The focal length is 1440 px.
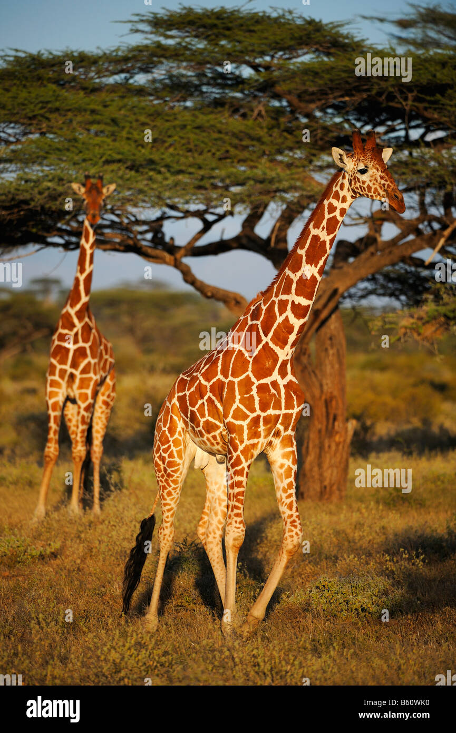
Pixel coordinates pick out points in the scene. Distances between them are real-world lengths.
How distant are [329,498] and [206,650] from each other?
10.8m

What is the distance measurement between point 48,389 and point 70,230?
14.7ft

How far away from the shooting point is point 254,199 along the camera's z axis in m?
19.2

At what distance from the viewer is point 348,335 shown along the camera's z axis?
67.1 m

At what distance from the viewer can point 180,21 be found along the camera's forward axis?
1886 centimetres

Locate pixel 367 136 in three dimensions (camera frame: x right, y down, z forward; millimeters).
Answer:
(980, -1610, 10094)

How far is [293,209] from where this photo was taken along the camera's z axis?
2078 centimetres

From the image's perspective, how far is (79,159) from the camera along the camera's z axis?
62.0 ft

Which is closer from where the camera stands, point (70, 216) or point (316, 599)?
point (316, 599)

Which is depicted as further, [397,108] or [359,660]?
[397,108]

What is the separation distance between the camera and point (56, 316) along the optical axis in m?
58.8

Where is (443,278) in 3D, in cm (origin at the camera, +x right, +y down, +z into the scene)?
(304, -124, 2031)

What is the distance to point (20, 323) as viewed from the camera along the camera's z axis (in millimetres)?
57937

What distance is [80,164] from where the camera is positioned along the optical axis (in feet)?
63.1

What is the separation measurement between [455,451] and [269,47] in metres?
10.3

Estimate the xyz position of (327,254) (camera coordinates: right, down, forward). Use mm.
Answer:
(712, -805, 10344)

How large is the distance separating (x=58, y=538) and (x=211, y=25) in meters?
7.36

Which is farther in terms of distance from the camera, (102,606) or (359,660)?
(102,606)

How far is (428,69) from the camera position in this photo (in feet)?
57.8

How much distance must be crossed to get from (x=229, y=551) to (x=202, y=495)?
960 cm

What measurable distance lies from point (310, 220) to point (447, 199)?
398 inches
